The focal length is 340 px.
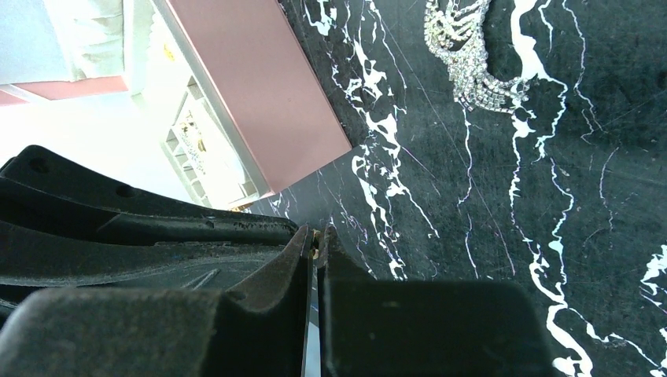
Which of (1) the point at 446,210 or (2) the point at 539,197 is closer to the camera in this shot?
(2) the point at 539,197

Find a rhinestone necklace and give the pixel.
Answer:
(472, 64)

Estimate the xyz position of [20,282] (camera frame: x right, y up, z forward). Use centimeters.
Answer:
(-10.6, -3.1, 11.4)

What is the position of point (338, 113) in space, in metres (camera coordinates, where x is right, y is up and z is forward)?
(0.004, 0.062, 0.267)

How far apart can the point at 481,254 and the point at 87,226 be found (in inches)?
8.71

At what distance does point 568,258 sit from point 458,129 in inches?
3.60

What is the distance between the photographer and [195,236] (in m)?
0.15

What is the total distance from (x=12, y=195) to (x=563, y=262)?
0.26 m

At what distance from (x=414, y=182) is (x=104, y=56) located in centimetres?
32.6

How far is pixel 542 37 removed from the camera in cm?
14.3

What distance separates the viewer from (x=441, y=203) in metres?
0.23

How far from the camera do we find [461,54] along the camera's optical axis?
0.559 ft

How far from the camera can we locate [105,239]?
5.72 inches

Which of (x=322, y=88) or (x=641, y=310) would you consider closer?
(x=641, y=310)

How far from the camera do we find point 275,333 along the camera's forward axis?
2.35 inches

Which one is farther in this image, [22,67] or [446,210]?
[22,67]

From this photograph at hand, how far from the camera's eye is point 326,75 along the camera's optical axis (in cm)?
25.6

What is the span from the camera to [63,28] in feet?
0.91
